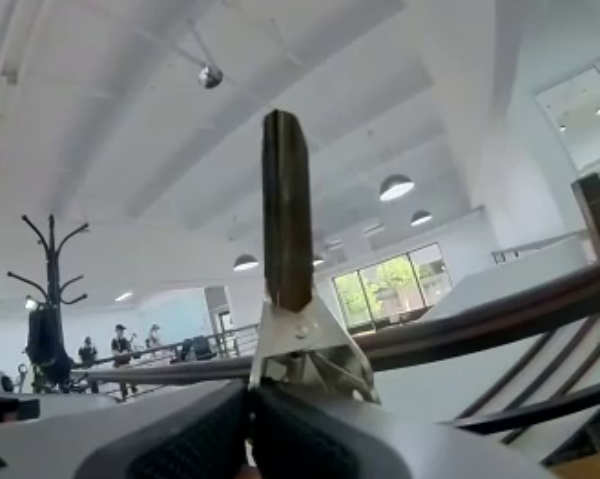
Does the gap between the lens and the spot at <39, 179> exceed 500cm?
no

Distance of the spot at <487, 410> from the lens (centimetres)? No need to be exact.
approx. 154cm

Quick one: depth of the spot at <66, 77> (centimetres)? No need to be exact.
approx. 193cm

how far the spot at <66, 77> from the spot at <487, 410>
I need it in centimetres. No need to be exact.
approx. 454cm

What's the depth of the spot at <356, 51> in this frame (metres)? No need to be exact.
approx. 2.87m

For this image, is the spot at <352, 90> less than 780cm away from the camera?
yes

